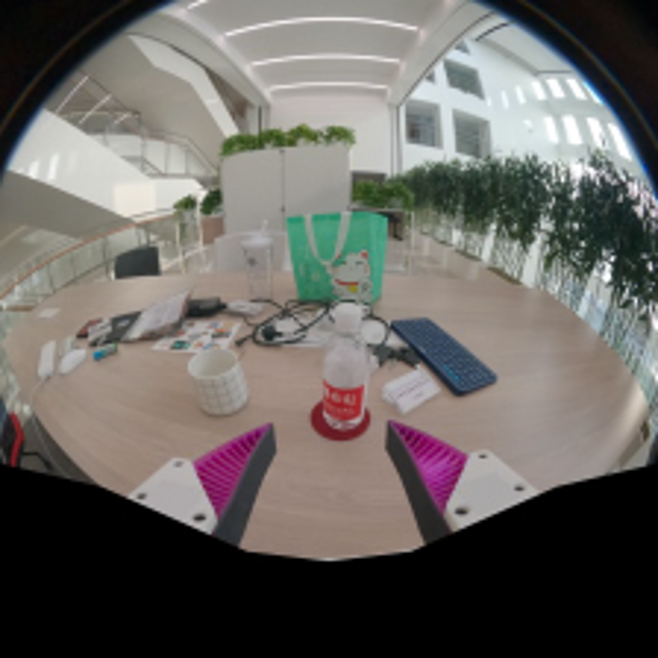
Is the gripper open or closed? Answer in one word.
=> Open
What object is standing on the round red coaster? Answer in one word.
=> Bottle
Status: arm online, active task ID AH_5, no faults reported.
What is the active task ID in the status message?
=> The active task ID is AH_5.
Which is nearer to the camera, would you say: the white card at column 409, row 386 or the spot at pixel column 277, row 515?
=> The spot at pixel column 277, row 515.
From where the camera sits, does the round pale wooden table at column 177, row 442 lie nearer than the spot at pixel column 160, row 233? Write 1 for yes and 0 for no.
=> 1
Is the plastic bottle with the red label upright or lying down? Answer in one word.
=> Upright
